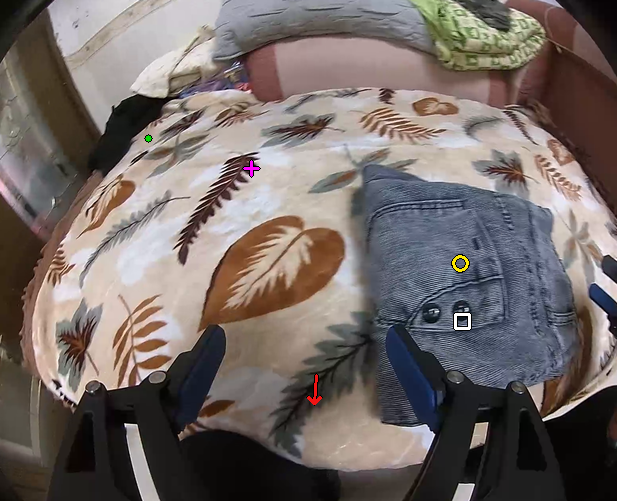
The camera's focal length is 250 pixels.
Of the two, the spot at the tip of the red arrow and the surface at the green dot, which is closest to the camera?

The spot at the tip of the red arrow is nearer.

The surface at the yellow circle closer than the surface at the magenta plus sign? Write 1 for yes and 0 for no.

1

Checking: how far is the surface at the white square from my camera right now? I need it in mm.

143mm, roughly.

